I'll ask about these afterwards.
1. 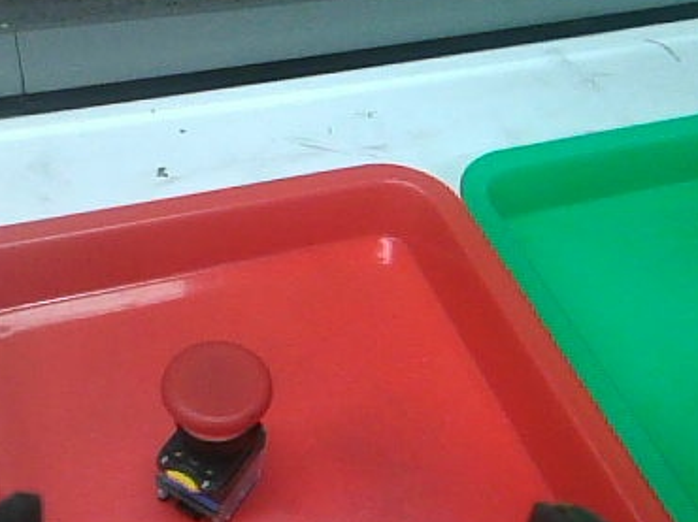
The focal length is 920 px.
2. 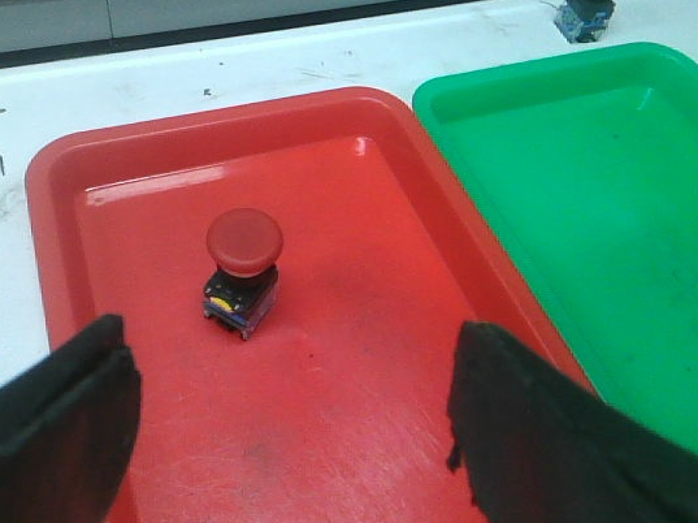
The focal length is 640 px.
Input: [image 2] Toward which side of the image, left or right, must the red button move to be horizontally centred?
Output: right
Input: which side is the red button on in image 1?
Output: left
